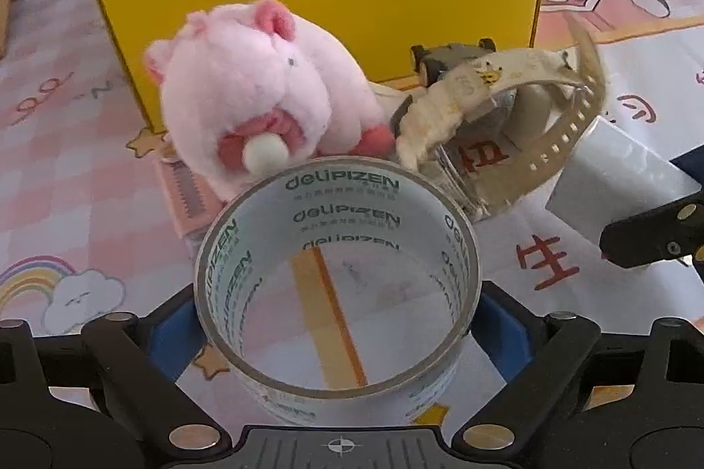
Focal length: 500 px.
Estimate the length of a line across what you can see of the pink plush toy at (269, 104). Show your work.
True span ≈ 5.4 cm
Endpoints: (242, 5), (287, 166)
Apparent span = √((287 − 242)² + (166 − 5)²) = 167 px
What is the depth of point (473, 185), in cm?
22.0
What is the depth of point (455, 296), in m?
0.14
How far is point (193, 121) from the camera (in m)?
0.15
